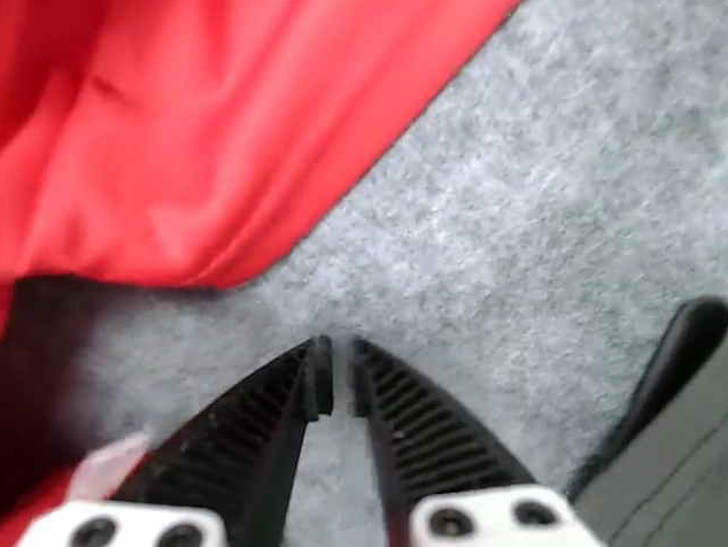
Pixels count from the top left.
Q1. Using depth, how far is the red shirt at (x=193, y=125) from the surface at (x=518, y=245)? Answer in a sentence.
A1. I get 76 mm.

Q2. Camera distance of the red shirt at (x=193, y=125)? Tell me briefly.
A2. Close to 100 mm.

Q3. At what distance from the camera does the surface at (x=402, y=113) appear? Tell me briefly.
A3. Approximately 108 mm.

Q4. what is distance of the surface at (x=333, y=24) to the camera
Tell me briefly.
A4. About 97 mm.

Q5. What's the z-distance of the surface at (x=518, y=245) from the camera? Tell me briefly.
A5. Somewhere near 123 mm.

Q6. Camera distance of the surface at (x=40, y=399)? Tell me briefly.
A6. Looks like 124 mm.

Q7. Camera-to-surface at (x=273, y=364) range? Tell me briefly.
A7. Looks like 116 mm.

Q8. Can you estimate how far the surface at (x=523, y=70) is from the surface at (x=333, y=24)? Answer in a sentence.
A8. They're about 42 mm apart.

